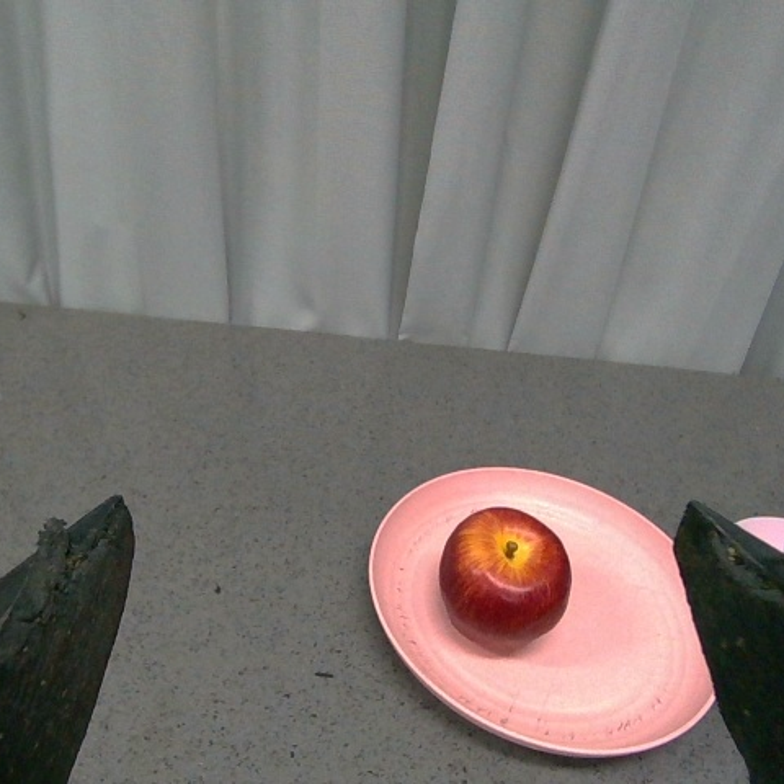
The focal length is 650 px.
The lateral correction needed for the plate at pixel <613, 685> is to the right.
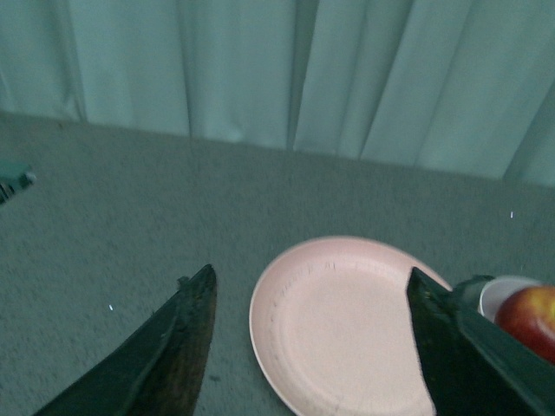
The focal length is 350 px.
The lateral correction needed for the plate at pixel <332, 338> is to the right.
